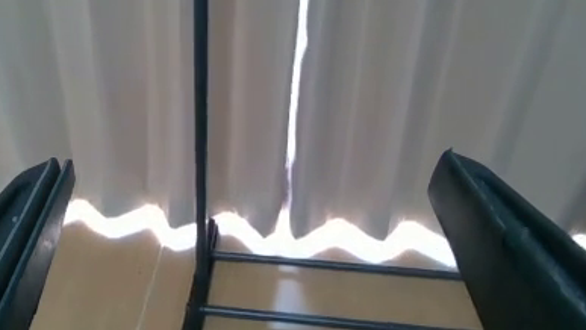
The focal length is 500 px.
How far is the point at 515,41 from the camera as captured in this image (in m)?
0.988

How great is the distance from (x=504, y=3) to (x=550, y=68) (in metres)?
0.172

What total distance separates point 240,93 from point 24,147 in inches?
20.07

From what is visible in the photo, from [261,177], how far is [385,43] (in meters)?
0.381

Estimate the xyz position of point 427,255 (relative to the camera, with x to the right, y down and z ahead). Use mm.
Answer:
(309, 212, 1221)

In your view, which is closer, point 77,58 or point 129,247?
point 77,58

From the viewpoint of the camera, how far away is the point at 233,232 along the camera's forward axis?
1219 mm

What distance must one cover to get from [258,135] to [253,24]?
0.233 metres

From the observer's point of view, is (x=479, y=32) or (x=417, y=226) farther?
(x=417, y=226)

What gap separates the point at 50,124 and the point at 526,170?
1.045 meters

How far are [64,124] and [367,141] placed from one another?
2.198ft

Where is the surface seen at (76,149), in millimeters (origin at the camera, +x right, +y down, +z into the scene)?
(-502, -40, 1101)

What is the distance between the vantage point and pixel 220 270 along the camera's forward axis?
1112 mm

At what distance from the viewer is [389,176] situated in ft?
3.733

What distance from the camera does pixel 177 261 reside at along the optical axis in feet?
3.674

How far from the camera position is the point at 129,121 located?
3.476 ft

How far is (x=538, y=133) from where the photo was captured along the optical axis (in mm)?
1113

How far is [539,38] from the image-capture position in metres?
0.989

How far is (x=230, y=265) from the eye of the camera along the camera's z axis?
3.705 feet

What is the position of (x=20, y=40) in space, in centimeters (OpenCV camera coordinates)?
(-54.7, -25.4, 94.5)
